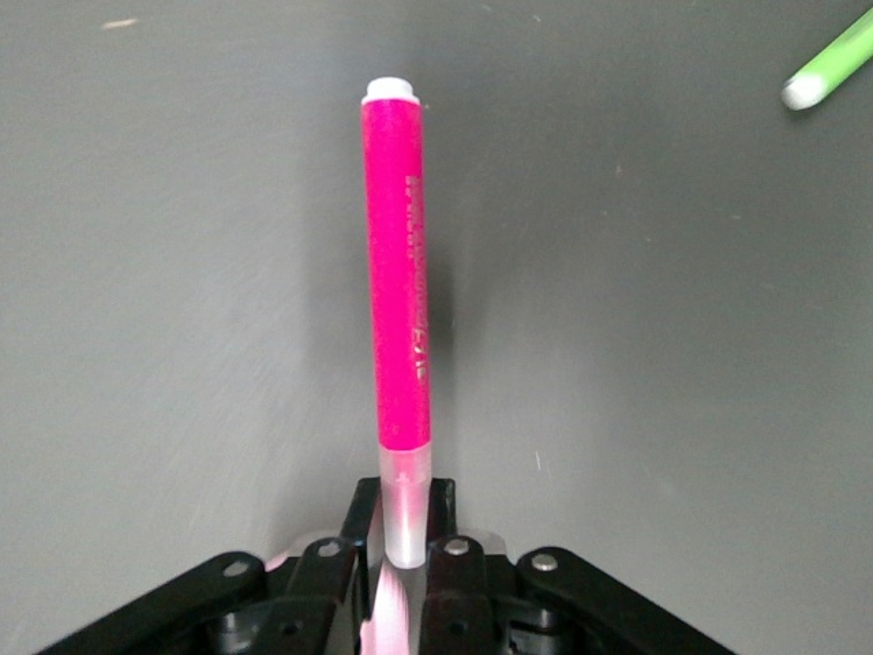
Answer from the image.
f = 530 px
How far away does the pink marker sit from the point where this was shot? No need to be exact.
about 129 millimeters
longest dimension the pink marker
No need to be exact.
about 132 millimeters
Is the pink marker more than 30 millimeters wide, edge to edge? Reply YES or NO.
NO
